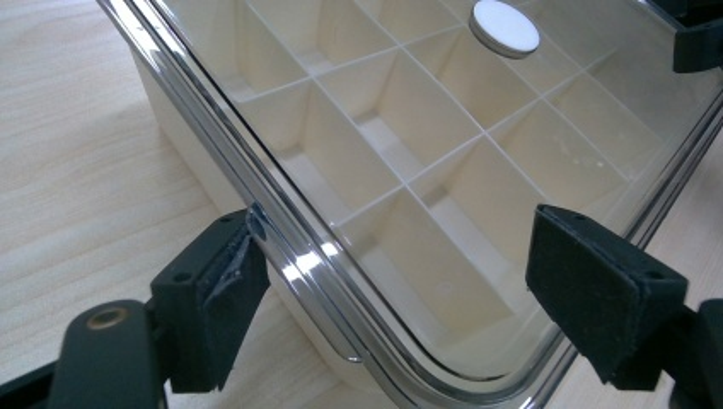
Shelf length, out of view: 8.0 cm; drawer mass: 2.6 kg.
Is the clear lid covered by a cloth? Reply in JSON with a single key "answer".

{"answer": "no"}

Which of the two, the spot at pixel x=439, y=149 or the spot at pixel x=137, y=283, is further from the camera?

the spot at pixel x=439, y=149

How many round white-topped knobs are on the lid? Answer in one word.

One

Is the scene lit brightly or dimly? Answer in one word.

Brightly

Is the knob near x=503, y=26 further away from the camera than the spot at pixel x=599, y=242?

yes

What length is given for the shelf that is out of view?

The shelf's length is given as 8.0 cm.

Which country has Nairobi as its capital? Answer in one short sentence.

Nairobi is the capital of Kenya.

